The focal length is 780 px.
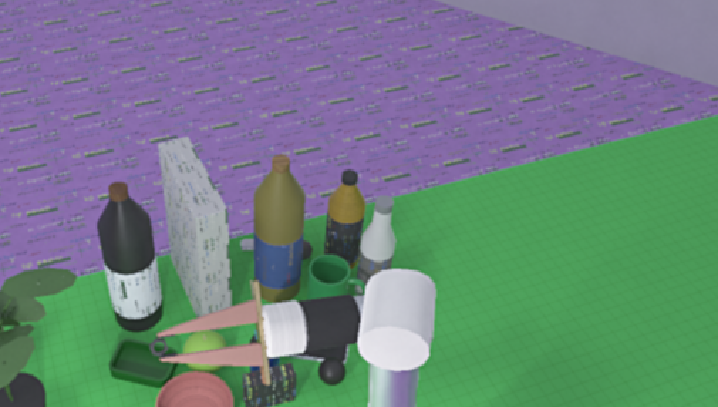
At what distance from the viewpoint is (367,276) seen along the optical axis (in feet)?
4.682

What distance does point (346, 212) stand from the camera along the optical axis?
4.656 feet

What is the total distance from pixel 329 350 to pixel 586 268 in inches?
21.84

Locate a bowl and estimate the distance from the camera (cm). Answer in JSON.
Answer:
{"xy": [194, 406], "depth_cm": 126.7}

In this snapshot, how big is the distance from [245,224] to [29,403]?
5.735 feet

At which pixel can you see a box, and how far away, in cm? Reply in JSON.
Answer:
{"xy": [270, 393], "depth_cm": 126.0}

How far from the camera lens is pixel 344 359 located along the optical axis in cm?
136.2

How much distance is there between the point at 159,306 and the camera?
1.373 meters

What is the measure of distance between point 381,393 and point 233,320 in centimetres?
19.8

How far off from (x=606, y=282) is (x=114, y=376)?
0.939 meters

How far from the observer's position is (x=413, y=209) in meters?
1.667

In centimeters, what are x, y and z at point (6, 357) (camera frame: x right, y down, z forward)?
(-45.0, 19.8, 95.5)

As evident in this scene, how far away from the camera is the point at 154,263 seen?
1297 millimetres

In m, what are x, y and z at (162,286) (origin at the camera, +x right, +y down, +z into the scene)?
(-0.371, 0.158, 1.450)

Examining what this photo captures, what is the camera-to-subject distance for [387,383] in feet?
2.804

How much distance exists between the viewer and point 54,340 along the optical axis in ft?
4.383

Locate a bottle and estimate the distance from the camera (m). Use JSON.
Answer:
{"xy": [130, 261], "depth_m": 1.242}
